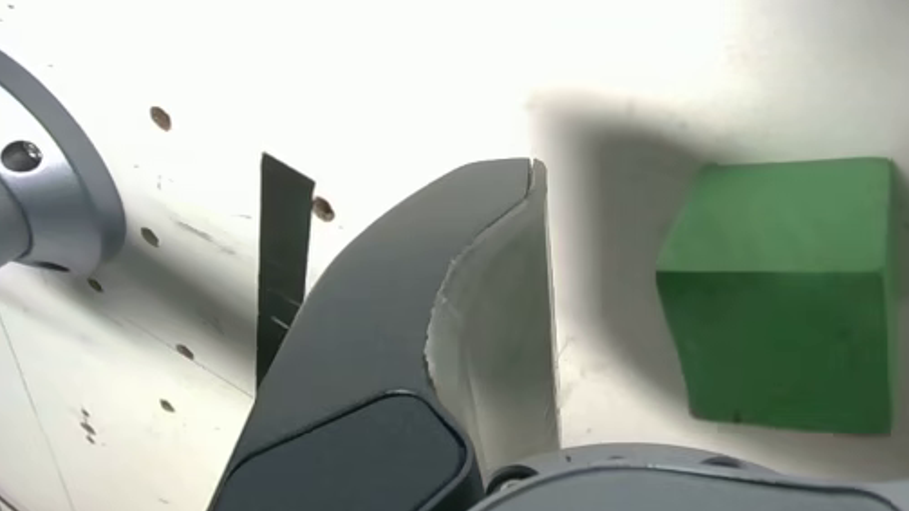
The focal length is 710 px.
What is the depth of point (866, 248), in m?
0.12
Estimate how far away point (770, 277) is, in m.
0.12
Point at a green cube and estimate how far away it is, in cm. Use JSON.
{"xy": [774, 266], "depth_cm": 12.3}
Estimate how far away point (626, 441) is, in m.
0.23
